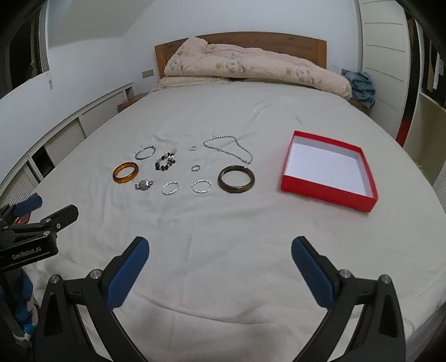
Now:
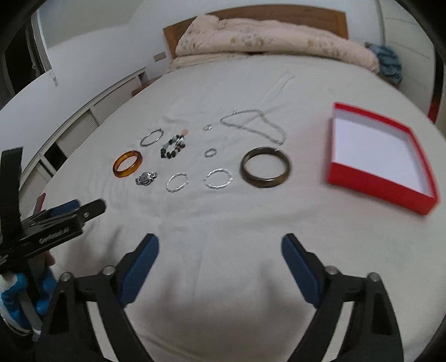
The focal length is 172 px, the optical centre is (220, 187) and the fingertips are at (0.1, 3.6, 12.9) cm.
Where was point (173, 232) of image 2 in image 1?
[168, 223]
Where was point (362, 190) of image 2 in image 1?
[309, 194]
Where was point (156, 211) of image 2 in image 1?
[154, 209]
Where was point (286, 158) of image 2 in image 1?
[252, 173]
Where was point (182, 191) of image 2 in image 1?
[175, 195]
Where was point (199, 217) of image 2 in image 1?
[188, 212]
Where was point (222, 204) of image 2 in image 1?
[205, 203]
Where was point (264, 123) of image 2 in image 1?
[237, 147]
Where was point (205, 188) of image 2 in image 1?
[193, 192]
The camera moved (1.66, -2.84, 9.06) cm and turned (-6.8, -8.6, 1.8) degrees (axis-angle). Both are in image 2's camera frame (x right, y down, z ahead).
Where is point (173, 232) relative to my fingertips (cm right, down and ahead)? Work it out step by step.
Match in image 1: (168, 223)
Lens distortion: small
With the camera's turn undone = (168, 223) rotated by (6.8, 8.6, -1.8) degrees = (197, 202)
Shift in y = 202 - 232 = -30 px
Pixels from centre = 202 - 187 = 15 px
Depth = (focal length * move down - pixels from centre * move ahead) / shift = (172 * (-2.84) - 15 * 9.06) / (-30) = (-488.48 - 135.9) / (-30) = -624.38 / (-30) = 20.8 cm
Right of the camera ~ -6.0 cm
Down from the camera ~ 5.8 cm
From the fingertips = (right, down, depth) - fingertips = (-6.0, 5.8, 20.8) - (0.1, 3.6, 12.9) = (-6.1, 2.2, 7.9) cm
Would closing now pinch that exact spot? no
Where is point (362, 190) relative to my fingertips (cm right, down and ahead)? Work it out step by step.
Match in image 1: (309, 194)
Lens distortion: large, but it has little effect on this depth
With the camera's turn undone = (309, 194) rotated by (6.8, 8.6, -1.8) degrees = (345, 170)
Shift in y = 170 - 190 = -20 px
Pixels from centre = 170 - 187 = -17 px
Depth = (focal length * move down - pixels from centre * move ahead) / shift = (172 * (-2.84) - (-17) * 9.06) / (-20) = (-488.48 - (-154.02)) / (-20) = -334.46 / (-20) = 16.7 cm
Right of the camera ~ 18.5 cm
Down from the camera ~ 0.4 cm
From the fingertips = (right, down, depth) - fingertips = (18.5, 0.4, 16.7) - (0.1, 3.6, 12.9) = (18.4, -3.2, 3.8) cm
Would closing now pinch that exact spot? no
